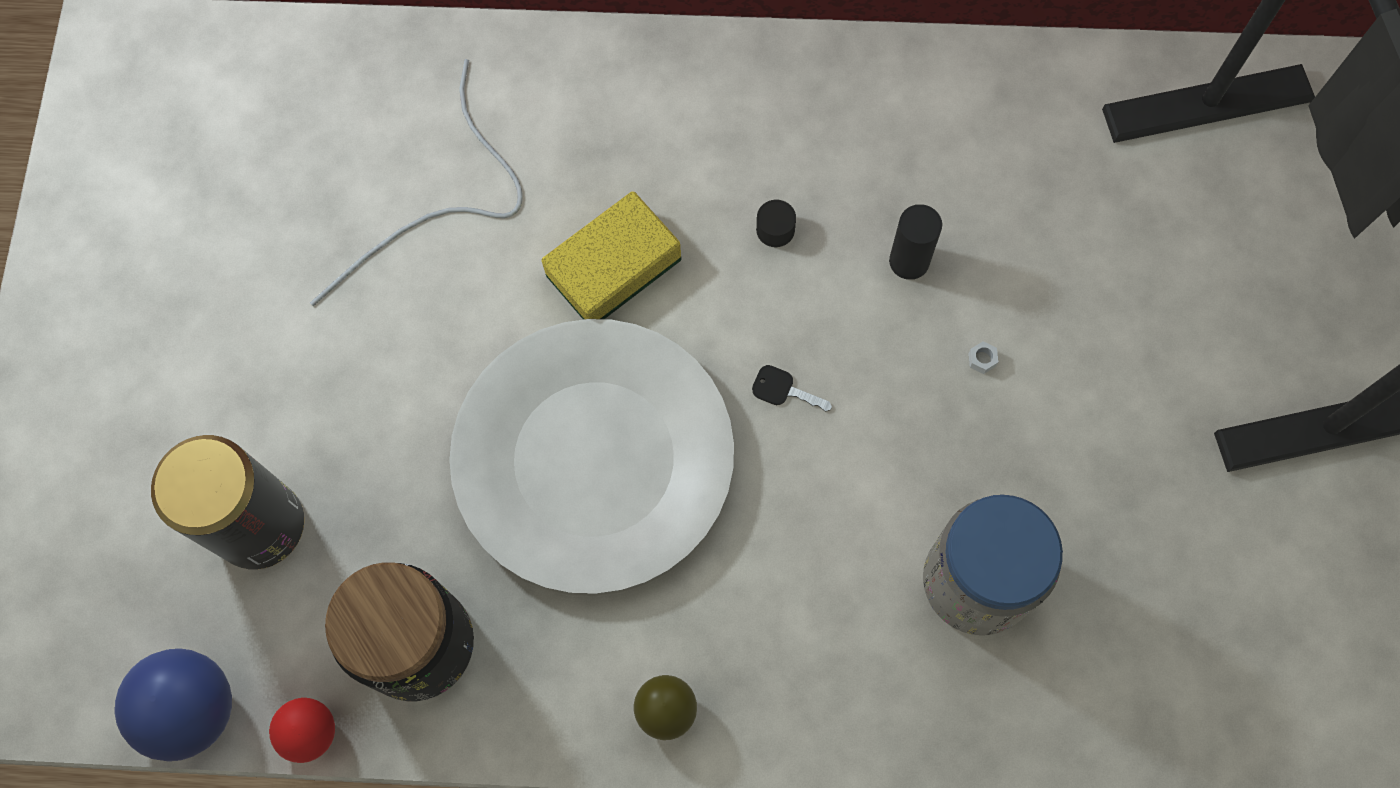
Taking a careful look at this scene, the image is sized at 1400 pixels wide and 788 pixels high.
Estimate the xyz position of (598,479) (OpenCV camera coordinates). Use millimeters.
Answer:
(-73, 62, 1021)

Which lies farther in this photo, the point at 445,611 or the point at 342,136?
the point at 342,136

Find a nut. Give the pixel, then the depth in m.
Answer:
(984, 349), 1.043 m

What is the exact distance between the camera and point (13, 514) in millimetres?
1025

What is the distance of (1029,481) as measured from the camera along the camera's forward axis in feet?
3.340

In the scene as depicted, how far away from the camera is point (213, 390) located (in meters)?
1.052

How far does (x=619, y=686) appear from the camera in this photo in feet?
3.211

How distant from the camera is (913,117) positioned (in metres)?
1.111

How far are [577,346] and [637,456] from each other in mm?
93

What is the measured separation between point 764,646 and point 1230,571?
0.332 metres

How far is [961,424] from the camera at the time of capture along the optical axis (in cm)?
103.2

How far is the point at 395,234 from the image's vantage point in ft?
3.557

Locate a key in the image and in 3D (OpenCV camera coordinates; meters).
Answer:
(782, 388), at (0.061, -0.004, 1.040)

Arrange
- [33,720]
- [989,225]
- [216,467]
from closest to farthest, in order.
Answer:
[216,467] < [33,720] < [989,225]

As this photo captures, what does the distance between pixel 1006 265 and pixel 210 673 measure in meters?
0.636

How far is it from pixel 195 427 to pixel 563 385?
0.273 meters

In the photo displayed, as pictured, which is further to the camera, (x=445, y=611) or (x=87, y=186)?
(x=87, y=186)

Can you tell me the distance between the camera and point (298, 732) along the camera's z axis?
0.932m

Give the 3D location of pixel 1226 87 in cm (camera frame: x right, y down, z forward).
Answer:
(39.7, -23.1, 106.8)
